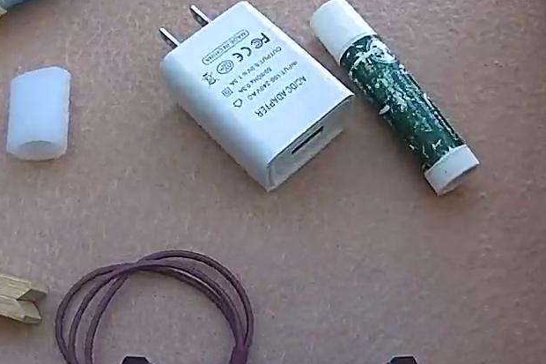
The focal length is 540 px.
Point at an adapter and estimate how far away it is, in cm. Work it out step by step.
Position in the image: (256, 95)
Endpoints: (204, 129), (294, 39)
Apparent size = sqrt((294 - 204)**2 + (129 - 39)**2) = 127 px
Real size ~ 3.7 cm
Depth = focal length * real size / apparent size = 540 * 3.7 / 127 = 15.7 cm
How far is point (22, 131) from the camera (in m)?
0.160
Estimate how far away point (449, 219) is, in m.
0.156
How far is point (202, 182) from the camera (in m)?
0.164
